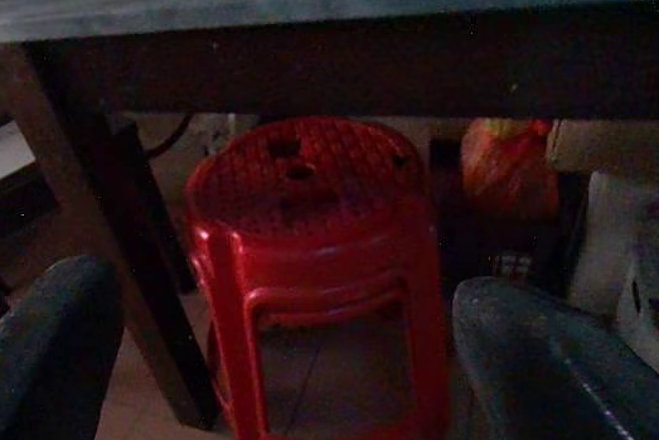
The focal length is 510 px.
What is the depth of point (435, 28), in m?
0.30
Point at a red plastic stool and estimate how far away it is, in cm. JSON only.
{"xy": [313, 281], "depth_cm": 53.8}
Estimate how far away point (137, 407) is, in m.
0.96
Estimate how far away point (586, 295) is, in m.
0.89
